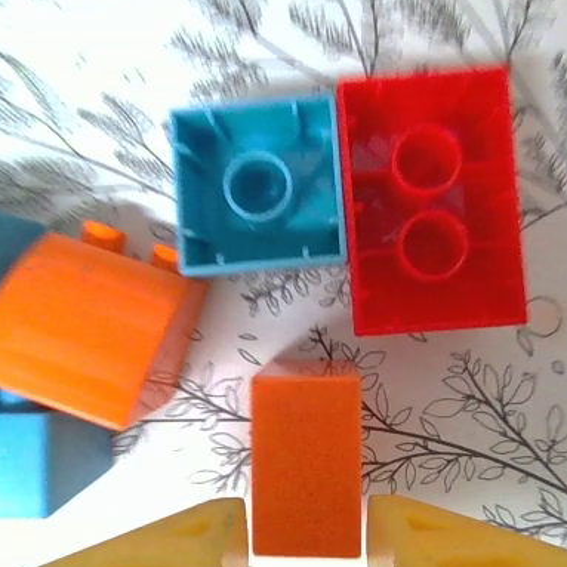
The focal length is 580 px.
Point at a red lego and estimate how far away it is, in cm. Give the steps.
Pixel: (430, 200)
Endpoints: (422, 73), (442, 331)
Apparent size = √((442 − 422)² + (331 − 73)²) = 259 px
Real size ≈ 4.7 cm
Depth = focal length × real size / apparent size = 580 × 4.7 / 259 = 10.5 cm
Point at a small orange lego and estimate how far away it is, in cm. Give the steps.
Pixel: (307, 459)
Endpoints: (306, 375), (306, 557)
Apparent size = 557 − 375 = 182 px
Real size ≈ 3.1 cm
Depth = focal length × real size / apparent size = 580 × 3.1 / 182 = 9.9 cm
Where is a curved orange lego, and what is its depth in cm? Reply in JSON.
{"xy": [82, 326], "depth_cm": 10.3}
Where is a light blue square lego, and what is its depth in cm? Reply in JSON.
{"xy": [255, 187], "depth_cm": 11.2}
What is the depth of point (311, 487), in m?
0.096
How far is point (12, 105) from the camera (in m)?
0.133
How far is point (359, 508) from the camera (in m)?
0.096
